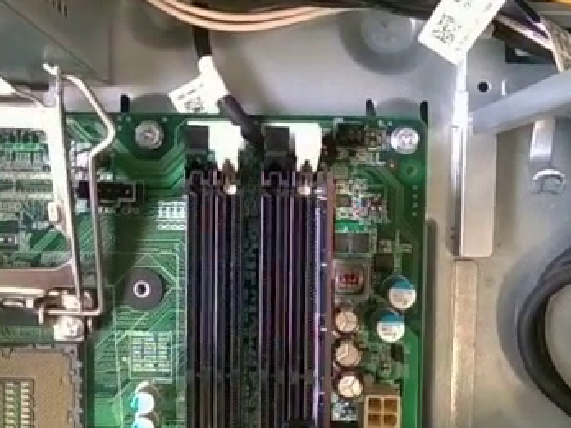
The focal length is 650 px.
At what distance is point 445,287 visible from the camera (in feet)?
0.643

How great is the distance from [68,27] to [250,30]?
0.053 metres

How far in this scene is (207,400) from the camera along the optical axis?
17.8 cm

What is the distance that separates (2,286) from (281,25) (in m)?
0.106

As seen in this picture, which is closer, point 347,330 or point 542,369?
point 347,330

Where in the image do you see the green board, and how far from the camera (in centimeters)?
[138,292], 18.2 centimeters

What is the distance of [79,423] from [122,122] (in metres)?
0.086

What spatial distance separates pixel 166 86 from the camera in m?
0.191

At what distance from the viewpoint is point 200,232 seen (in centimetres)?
17.8

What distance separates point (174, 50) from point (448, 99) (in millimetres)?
82

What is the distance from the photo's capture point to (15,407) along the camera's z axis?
180 mm

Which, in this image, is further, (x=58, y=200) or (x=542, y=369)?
(x=542, y=369)

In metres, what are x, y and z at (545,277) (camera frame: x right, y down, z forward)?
(0.079, 0.019, 0.196)

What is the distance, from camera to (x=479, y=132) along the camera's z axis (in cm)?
18.5

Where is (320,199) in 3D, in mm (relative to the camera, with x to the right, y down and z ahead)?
(9, -4, 176)

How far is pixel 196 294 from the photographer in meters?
0.178

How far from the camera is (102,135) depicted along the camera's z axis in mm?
176
